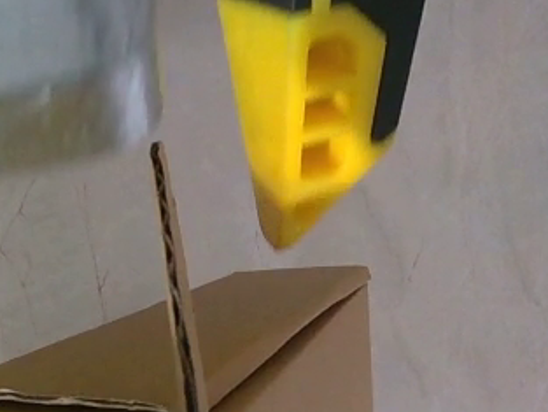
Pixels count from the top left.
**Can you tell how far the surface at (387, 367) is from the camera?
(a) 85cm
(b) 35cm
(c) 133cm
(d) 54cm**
b

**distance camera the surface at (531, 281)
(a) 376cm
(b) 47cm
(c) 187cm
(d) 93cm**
b

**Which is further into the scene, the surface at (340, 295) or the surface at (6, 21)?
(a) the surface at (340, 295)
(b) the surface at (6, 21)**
a

